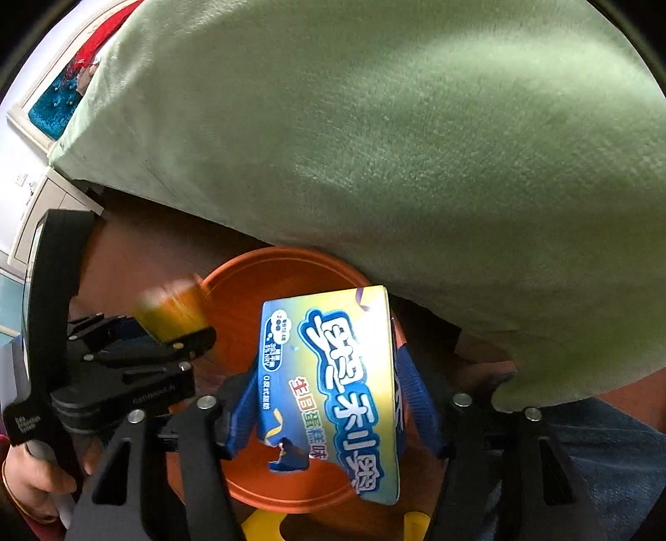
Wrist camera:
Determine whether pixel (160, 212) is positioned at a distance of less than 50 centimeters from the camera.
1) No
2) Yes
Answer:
1)
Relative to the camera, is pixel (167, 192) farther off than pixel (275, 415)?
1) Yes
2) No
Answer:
1)
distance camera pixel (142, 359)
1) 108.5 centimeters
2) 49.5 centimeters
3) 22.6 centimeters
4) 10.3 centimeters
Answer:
4)
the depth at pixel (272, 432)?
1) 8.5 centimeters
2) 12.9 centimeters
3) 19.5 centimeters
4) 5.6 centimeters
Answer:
1)
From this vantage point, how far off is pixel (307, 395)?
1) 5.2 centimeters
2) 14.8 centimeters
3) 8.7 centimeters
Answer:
3)
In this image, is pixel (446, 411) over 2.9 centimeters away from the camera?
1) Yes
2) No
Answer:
1)
